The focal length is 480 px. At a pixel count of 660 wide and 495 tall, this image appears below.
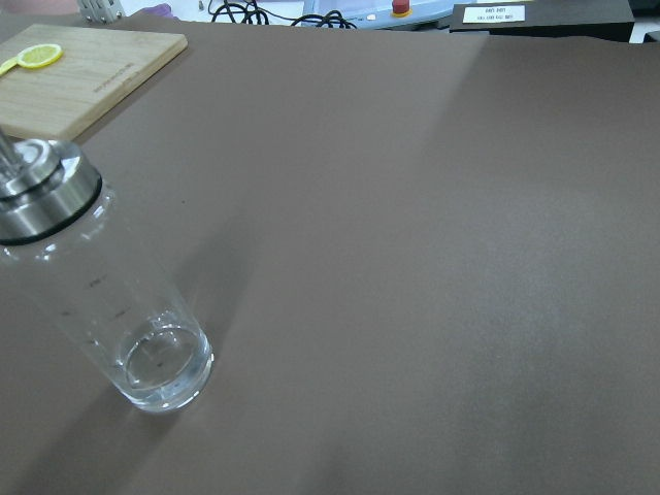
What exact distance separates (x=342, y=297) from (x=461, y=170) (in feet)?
0.52

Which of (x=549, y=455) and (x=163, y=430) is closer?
(x=549, y=455)

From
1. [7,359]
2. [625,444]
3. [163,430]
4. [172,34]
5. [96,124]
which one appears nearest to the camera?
[625,444]

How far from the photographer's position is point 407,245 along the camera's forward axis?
361 mm

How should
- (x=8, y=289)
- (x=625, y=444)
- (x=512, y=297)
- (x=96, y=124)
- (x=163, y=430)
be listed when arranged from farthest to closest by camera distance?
(x=96, y=124), (x=8, y=289), (x=512, y=297), (x=163, y=430), (x=625, y=444)

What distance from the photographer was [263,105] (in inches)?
20.82

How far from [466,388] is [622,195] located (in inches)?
7.94

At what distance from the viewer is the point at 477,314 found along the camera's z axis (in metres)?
0.31

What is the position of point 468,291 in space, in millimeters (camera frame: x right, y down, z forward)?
(94, 31, 325)

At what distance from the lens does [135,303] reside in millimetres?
242

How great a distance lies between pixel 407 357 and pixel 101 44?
641 millimetres

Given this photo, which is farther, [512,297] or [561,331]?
[512,297]

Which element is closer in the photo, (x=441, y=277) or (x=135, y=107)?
(x=441, y=277)

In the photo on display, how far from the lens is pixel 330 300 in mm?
338

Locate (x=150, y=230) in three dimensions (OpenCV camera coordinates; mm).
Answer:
(-160, -14, 420)

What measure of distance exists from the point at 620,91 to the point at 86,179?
0.46m

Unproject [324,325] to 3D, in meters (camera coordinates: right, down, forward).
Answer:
(-0.005, 0.054, 0.326)

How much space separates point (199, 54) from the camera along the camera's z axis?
0.65 m

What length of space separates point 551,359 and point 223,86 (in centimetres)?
46.8

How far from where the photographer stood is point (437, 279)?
0.34 metres

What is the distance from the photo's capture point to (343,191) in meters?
0.41

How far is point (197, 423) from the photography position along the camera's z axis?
0.29 m
